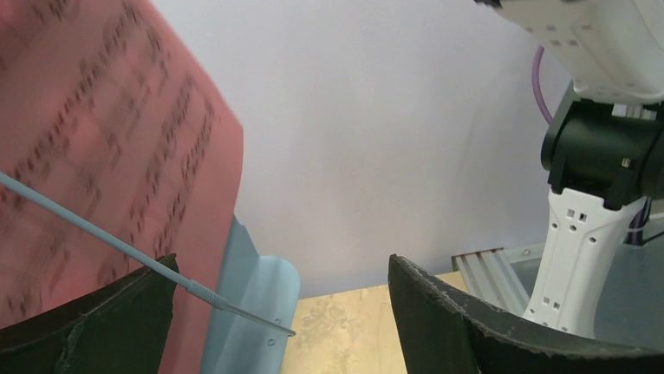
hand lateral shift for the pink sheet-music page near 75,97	Left: 77 millimeters.
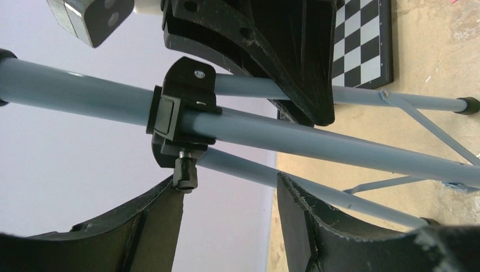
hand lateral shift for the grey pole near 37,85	Left: 80 millimeters.
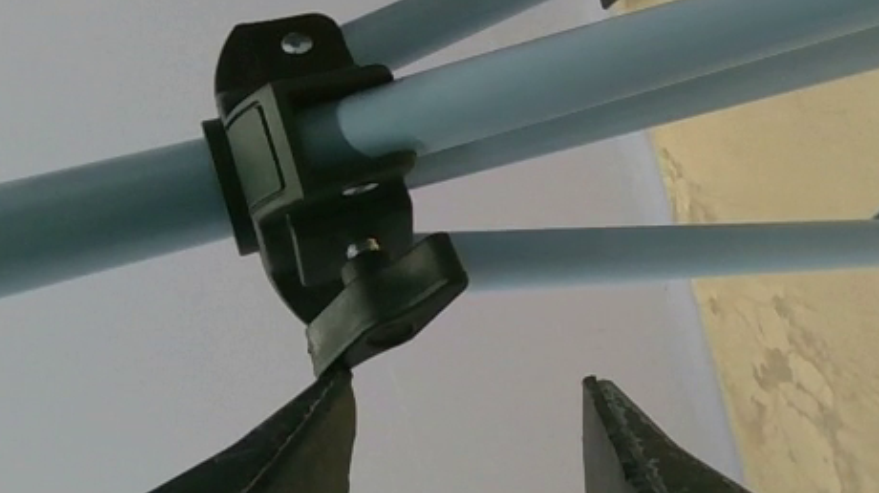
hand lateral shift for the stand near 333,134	Left: 21 millimeters.
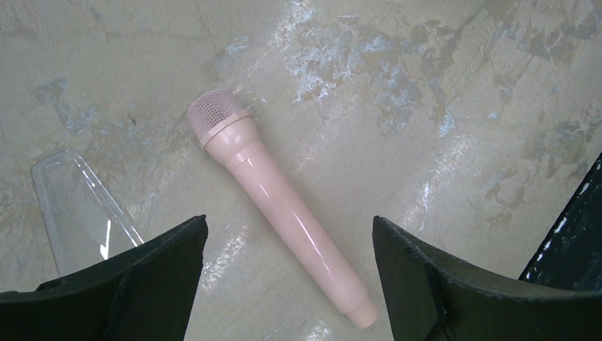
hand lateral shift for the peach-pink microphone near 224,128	Left: 54 millimeters.
